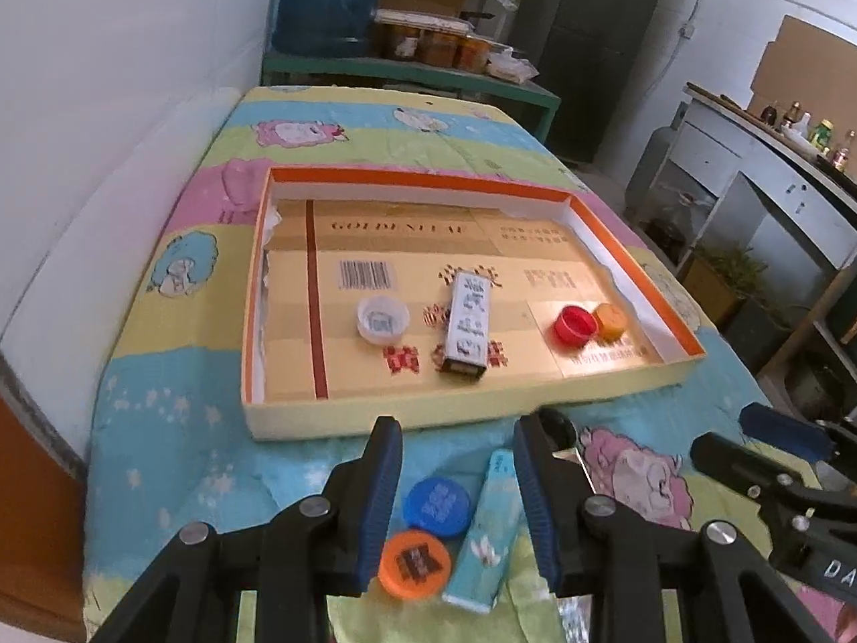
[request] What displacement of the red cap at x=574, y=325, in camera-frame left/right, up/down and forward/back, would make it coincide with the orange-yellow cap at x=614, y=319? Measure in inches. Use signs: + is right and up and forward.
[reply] 1.3, 0.2, 0.1
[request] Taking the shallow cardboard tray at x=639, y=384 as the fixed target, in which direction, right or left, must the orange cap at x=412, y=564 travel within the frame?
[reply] right
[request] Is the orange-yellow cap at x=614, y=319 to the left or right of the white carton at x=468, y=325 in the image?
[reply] right
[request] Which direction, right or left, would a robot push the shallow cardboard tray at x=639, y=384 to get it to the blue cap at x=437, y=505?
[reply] left
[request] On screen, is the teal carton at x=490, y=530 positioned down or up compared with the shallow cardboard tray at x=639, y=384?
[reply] down
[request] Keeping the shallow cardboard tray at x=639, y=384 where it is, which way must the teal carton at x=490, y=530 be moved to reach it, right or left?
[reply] right
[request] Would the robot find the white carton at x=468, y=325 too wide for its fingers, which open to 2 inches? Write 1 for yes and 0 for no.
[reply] 0
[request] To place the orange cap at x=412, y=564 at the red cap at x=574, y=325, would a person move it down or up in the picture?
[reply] up
